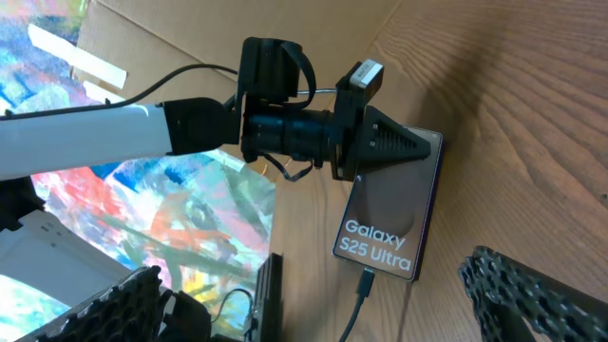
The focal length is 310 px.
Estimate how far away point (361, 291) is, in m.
0.31
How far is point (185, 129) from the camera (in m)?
0.31
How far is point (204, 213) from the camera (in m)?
1.04
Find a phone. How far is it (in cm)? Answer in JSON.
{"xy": [381, 238], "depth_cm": 30.1}
